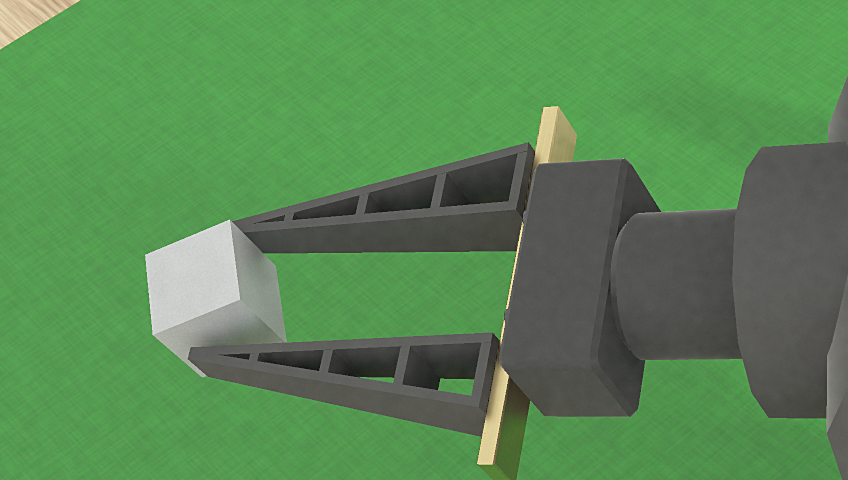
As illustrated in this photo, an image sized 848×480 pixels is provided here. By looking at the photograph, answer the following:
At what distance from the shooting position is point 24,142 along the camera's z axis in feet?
3.237

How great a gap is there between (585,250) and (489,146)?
0.373 m

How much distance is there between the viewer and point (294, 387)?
2.024ft

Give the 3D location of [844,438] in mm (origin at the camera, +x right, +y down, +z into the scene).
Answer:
(111, 52, 504)

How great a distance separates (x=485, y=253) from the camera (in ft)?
2.935

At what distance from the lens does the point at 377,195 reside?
631 mm

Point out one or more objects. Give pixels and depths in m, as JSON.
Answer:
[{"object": "cube", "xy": [213, 293], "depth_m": 0.628}]

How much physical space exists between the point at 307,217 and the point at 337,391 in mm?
69

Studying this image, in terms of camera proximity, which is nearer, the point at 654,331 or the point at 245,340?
the point at 654,331

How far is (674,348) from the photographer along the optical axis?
562mm

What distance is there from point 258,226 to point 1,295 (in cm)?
31.0

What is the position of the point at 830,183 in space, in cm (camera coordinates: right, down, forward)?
(11.2, -1.6, 52.6)

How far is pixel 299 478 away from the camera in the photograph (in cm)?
82.4

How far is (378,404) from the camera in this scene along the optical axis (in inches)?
23.65

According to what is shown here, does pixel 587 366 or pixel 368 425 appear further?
pixel 368 425

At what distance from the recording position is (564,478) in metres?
0.806

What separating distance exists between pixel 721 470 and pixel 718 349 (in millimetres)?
252

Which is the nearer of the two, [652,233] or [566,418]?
[652,233]
